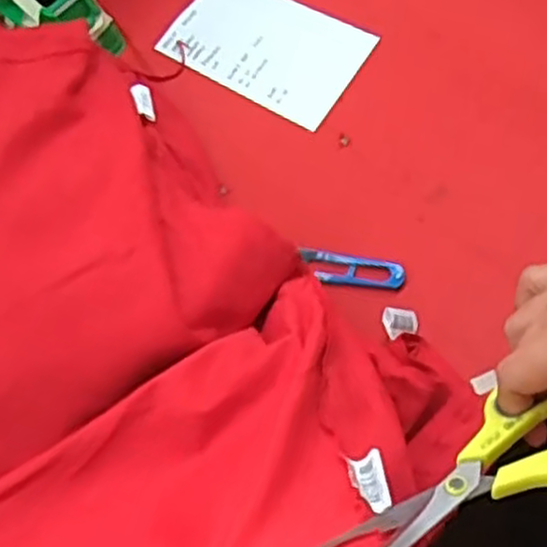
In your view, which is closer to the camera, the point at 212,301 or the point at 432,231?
the point at 212,301

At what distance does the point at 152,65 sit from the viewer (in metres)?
0.664

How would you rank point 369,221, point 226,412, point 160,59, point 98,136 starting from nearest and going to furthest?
point 226,412
point 98,136
point 369,221
point 160,59

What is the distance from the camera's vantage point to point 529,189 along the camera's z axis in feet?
1.974

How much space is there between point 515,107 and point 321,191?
0.189 m

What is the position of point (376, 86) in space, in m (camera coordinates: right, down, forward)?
(0.089, -0.163, 0.634)

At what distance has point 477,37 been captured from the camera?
636mm

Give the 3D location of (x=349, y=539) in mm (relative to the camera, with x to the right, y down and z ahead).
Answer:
(37, 119, 359)

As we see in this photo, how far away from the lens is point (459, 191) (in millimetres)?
600

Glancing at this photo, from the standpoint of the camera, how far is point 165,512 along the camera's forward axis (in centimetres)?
44.0

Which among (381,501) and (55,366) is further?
(55,366)

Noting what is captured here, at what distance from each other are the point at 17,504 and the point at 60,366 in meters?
0.076

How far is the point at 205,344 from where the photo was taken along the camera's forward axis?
501 mm

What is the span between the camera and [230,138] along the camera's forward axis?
2.062 ft

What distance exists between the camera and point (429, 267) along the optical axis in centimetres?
57.4

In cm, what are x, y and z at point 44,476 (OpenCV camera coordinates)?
(-12.3, 11.0, 47.5)

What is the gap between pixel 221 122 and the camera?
634mm

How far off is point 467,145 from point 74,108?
307 mm

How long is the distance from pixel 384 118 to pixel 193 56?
0.177m

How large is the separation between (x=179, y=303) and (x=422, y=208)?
0.701 ft

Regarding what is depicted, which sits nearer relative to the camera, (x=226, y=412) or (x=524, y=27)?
(x=226, y=412)

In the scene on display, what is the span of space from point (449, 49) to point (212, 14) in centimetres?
21.4

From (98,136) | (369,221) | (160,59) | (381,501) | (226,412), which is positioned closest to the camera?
(381,501)
